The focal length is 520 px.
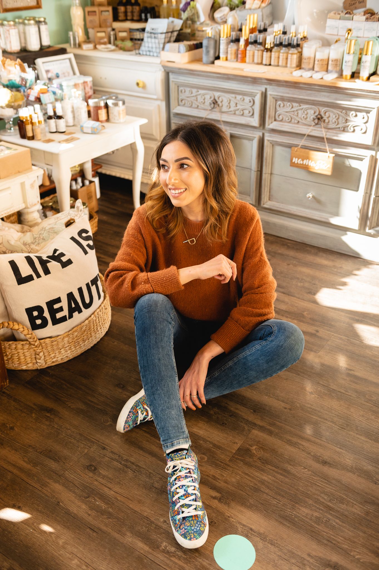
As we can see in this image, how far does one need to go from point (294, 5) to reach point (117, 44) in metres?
1.11

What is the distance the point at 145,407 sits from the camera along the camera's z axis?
166cm

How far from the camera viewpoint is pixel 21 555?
4.30 feet

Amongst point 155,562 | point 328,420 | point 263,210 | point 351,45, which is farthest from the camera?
point 263,210

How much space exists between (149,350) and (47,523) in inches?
20.9

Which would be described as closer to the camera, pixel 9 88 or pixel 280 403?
pixel 280 403

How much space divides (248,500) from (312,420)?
15.5 inches

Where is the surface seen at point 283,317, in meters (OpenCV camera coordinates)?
(0.40, 0.14, 2.23)

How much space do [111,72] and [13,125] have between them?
2.62ft

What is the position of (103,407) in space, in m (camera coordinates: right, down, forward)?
(-0.29, 0.41, 1.77)

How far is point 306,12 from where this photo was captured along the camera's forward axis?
272cm

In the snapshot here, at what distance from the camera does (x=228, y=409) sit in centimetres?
176

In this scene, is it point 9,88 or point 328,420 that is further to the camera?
point 9,88

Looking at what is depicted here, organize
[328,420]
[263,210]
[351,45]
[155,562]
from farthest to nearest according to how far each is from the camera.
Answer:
[263,210] > [351,45] > [328,420] > [155,562]

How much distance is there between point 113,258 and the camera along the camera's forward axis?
267cm

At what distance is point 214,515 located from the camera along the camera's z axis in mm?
1413

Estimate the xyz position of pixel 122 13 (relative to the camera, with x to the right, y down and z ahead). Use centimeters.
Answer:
(-43, -175, 337)

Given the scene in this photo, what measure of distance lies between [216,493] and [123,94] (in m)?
2.51

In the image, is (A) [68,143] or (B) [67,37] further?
(B) [67,37]

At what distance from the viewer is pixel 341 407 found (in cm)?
177

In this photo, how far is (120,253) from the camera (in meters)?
1.60

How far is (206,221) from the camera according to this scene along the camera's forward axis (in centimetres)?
161

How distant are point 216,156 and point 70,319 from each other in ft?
2.71
